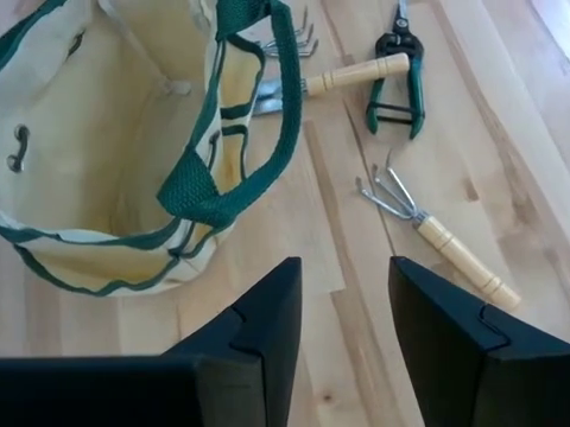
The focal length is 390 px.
Compute the depth of the spot at pixel (529, 338) in camera coordinates. In cm, please.
~5.8 centimeters.
Looking at this photo, what's the depth of the spot at pixel (507, 402)? In cm, please.
~5.0 centimeters.
For this image, determine the depth of the spot at pixel (128, 96). In cm, please.
~33.6 centimeters.
Which of the two, the spot at pixel (179, 75) or the spot at pixel (423, 295), is further from the camera?
The spot at pixel (179, 75).
At what distance from the camera does the spot at pixel (409, 242) appear? In cm, please.
~31.4 centimeters.
distance from camera to the spot at pixel (44, 110)? In cm, please.
~24.6 centimeters.
